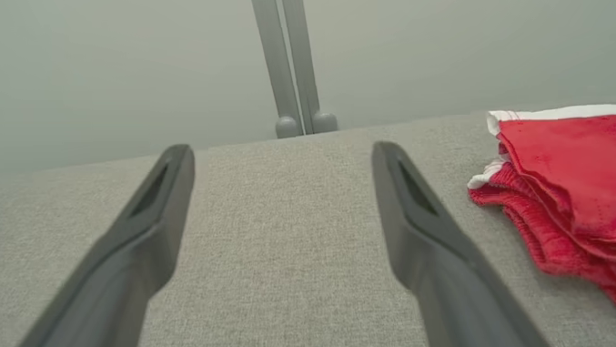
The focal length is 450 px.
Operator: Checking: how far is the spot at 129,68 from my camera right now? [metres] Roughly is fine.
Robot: roughly 0.73 metres
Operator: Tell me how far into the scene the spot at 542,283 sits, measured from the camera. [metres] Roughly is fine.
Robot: roughly 0.28 metres
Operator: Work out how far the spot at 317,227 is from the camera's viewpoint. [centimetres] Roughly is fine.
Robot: roughly 35 centimetres
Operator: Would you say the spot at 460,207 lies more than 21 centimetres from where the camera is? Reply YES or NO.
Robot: YES
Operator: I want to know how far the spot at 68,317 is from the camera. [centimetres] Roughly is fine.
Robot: roughly 7 centimetres
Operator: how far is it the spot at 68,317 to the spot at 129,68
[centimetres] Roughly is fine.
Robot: roughly 74 centimetres
